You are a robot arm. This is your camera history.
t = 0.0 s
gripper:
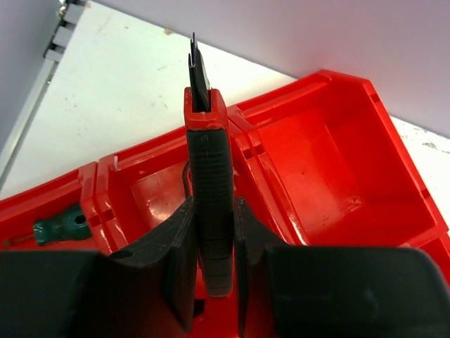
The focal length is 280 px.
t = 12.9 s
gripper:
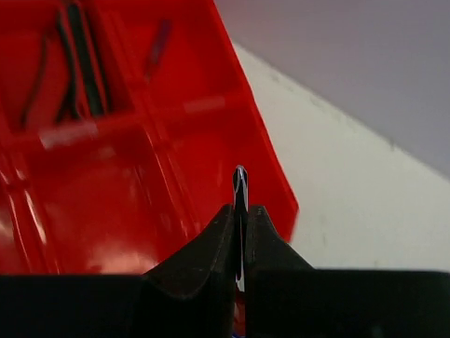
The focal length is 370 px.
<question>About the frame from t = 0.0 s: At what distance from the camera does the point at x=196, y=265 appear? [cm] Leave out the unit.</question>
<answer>11.8</answer>
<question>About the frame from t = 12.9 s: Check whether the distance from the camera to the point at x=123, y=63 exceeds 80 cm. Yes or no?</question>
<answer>No.</answer>
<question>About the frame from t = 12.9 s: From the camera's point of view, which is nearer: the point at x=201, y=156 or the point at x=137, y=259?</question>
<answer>point at x=137, y=259</answer>
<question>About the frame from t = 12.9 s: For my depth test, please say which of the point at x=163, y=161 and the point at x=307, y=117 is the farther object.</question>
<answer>point at x=307, y=117</answer>
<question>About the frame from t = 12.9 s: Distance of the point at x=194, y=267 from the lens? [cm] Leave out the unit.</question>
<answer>8.5</answer>
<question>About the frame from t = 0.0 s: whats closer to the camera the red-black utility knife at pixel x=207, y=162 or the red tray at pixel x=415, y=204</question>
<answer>red-black utility knife</answer>
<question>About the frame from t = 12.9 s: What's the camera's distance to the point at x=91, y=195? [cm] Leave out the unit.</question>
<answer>38.5</answer>
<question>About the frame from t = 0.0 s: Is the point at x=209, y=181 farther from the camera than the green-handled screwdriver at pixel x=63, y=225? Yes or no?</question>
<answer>No.</answer>
